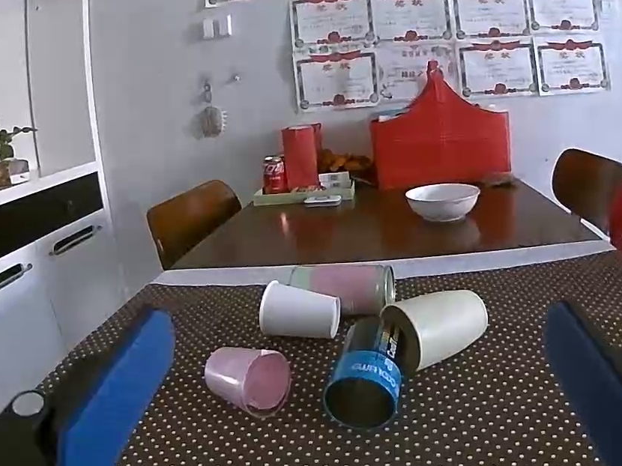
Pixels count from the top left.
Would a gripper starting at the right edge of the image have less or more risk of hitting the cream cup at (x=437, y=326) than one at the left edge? more
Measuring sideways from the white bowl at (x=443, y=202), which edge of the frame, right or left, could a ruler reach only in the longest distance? left
